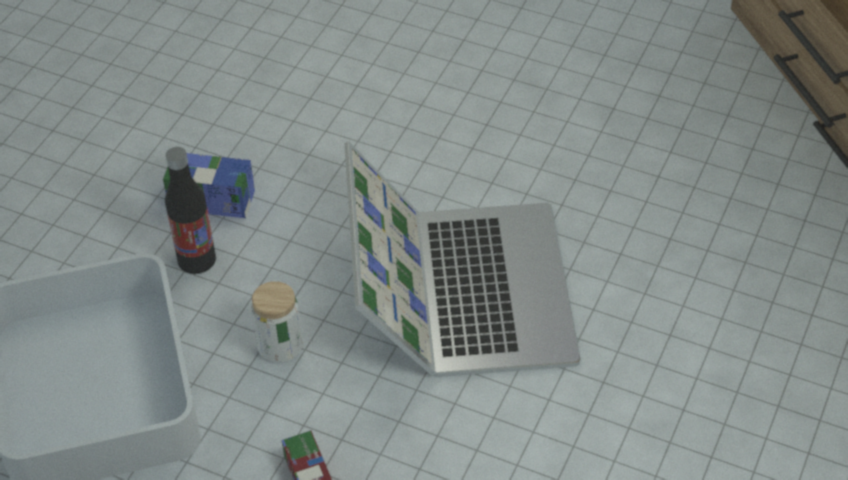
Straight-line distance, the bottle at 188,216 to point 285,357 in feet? around 0.8 feet
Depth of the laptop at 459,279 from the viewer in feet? around 7.6 feet
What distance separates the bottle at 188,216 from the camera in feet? around 7.4 feet
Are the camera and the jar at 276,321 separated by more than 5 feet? yes
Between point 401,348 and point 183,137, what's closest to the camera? point 401,348
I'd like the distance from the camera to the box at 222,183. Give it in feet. around 7.8 feet
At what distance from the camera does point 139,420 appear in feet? around 7.2 feet
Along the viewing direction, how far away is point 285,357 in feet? around 7.3 feet
